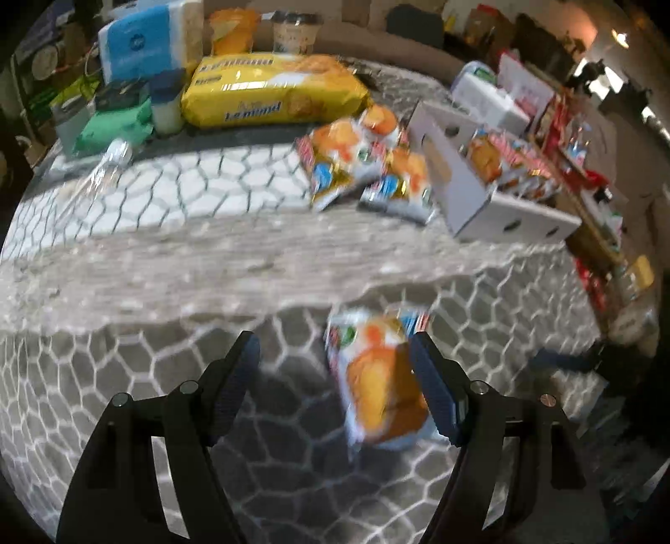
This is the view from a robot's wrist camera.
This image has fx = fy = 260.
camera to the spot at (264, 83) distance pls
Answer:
21.4 centimetres.
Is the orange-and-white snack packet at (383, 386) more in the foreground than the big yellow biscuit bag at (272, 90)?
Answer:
Yes.
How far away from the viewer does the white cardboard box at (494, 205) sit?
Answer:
19.5 centimetres.
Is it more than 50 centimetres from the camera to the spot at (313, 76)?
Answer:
No.
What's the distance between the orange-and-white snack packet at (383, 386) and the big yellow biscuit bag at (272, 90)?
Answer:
28.2 centimetres.
